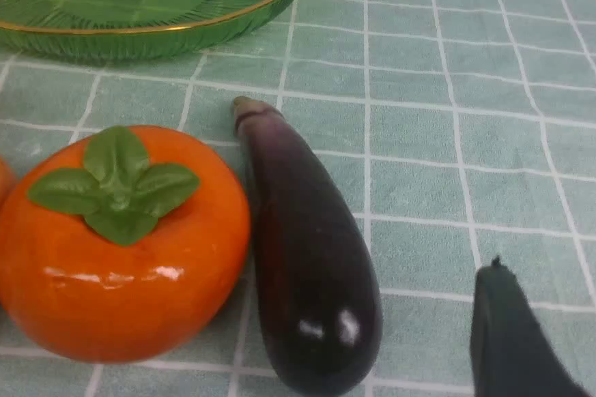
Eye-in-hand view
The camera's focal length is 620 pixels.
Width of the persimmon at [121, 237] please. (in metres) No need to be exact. 0.08 metres
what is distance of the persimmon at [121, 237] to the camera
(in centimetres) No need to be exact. 18 centimetres
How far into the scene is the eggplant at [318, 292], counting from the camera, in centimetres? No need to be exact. 18 centimetres
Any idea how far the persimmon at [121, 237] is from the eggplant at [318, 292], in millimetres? 60 millimetres
